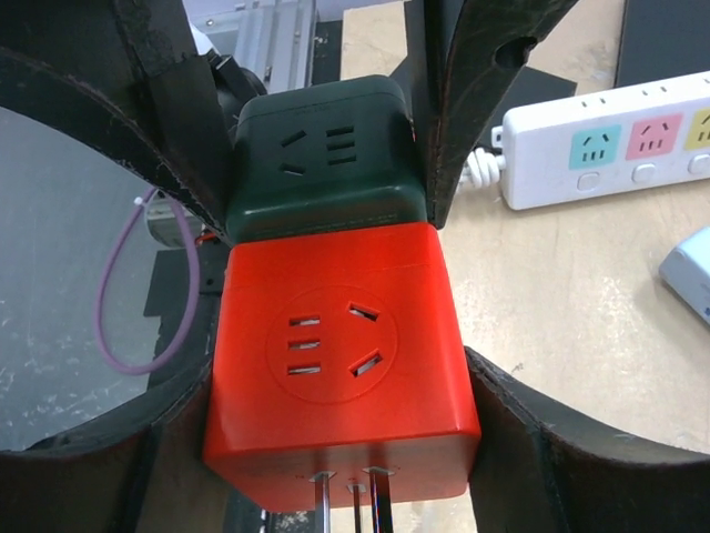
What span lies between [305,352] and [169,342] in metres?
0.33

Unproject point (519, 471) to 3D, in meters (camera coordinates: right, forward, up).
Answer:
(0.030, 0.087, -0.037)

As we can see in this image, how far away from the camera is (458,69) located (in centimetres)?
9.2

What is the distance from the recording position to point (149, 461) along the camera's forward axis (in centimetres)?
7.4

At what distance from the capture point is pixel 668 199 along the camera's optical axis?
0.38 m

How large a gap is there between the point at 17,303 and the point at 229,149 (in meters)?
0.42

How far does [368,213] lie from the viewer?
13.1 centimetres

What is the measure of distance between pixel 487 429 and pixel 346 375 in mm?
34

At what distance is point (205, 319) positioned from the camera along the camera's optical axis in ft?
1.34

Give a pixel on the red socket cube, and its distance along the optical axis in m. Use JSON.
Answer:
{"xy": [338, 334], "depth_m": 0.114}

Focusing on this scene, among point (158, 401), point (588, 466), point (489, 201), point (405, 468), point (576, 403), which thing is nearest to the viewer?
point (588, 466)

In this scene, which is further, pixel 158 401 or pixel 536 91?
pixel 536 91

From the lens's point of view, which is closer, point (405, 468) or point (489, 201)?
point (405, 468)

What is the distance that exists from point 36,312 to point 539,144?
18.12 inches

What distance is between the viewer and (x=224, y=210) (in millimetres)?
139

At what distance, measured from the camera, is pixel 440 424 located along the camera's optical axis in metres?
0.10

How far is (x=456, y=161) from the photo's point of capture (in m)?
0.12

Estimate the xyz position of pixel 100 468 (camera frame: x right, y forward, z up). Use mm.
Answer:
(-32, 60, -26)
